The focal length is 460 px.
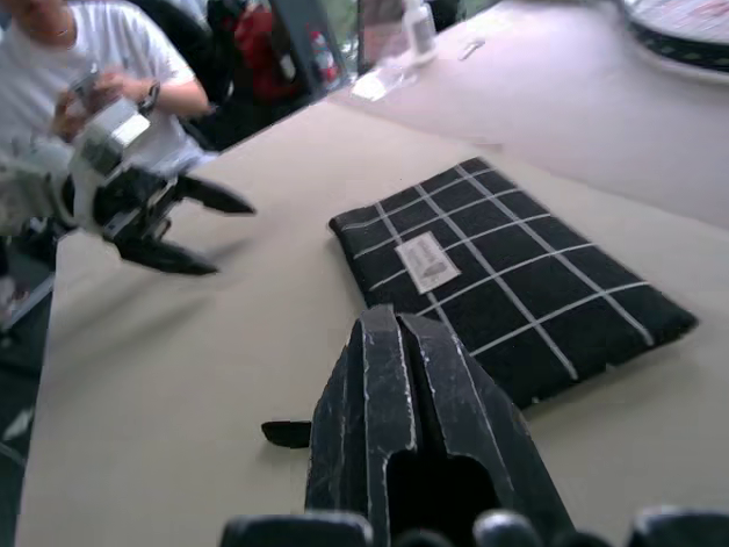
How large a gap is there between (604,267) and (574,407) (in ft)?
0.229

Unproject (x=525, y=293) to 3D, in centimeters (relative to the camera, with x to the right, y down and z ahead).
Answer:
(7.7, 0.9, 21.9)

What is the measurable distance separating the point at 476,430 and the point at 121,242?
351 millimetres

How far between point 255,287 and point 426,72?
0.360 meters

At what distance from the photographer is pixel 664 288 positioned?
20.6 centimetres

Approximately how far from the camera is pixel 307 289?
0.311 m

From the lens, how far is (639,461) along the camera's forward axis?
0.163m

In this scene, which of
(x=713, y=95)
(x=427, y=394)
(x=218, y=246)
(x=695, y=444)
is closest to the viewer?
(x=427, y=394)

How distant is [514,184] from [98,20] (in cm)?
99.2

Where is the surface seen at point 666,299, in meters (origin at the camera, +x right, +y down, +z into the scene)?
(0.127, 0.011, 0.192)

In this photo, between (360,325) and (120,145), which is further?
(120,145)

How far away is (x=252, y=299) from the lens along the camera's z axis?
12.83 inches

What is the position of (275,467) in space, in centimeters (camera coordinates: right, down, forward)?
(-4.2, 9.2, 21.5)

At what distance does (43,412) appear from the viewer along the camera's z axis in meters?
0.320

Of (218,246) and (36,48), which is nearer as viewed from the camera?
(218,246)

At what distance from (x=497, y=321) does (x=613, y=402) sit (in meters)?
0.057

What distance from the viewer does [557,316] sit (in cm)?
20.2

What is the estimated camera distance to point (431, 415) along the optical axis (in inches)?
2.44

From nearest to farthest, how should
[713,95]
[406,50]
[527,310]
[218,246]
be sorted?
[527,310] → [713,95] → [218,246] → [406,50]

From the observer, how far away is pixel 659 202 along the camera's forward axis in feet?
0.808

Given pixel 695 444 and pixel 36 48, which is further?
pixel 36 48

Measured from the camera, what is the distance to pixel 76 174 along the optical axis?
1.081ft

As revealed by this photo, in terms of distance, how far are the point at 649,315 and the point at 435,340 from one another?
155 mm
